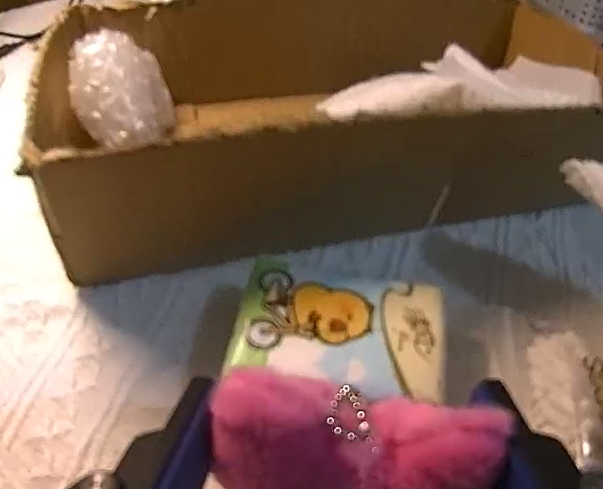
(1) depth of the spot at pixel <224, 124>
(in cm) Reply in plain English.
Solution: It's about 24.8cm away.
(2) Depth-wise, the spot at pixel <483, 94> or the spot at pixel <106, 114>: which comes first? Reply in plain English.
Solution: The spot at pixel <106, 114>.
(3) What is the range offset of the spot at pixel <556, 233> behind the spot at pixel <275, 382> in cm? Reply in plain English.
Solution: About 12.1cm.
(4) What's the range from the camera to the spot at pixel <60, 298> in cm? Reply in plain English.
Solution: About 17.4cm.
(5) Say the depth of the spot at pixel <495, 234>. (in cm) Reply in plain English.
Solution: Maybe 21.0cm.
(6) How far from the spot at pixel <556, 233> is the spot at pixel <60, 298> in cm? Reply in plain English.
Solution: My estimate is 21.9cm.
(7) What's the 3D distance the spot at pixel <495, 234> to the spot at pixel <106, 114> in cm? Reply in plain English.
Solution: Straight line: 17.0cm.
